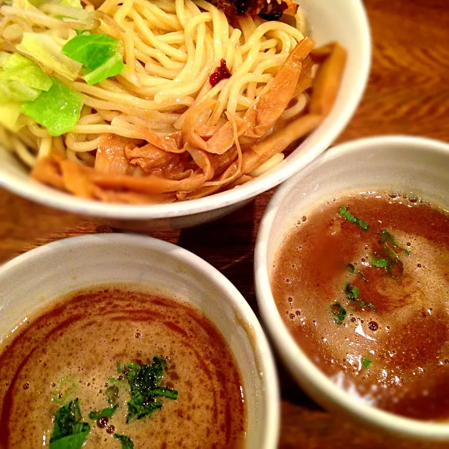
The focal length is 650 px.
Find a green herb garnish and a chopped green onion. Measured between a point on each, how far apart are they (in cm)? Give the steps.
Green herb garnish: at (146, 387), depth ≈ 28.2 cm
Chopped green onion: at (353, 219), depth ≈ 30.4 cm
Difference across the image ≈ 11.9 cm
Depth difference = 30.4 - 28.2 = 2.2 cm
Distance = sqrt(difference across the image^2 + depth difference^2) = sqrt(11.9^2 + 2.2^2) = 12.1 cm
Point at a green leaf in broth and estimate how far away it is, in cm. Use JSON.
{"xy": [103, 413], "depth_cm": 27.7}
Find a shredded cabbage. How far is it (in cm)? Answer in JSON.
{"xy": [49, 54], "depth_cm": 27.7}
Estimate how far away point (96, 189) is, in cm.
24.5
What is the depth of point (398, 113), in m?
0.386
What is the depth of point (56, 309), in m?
0.296
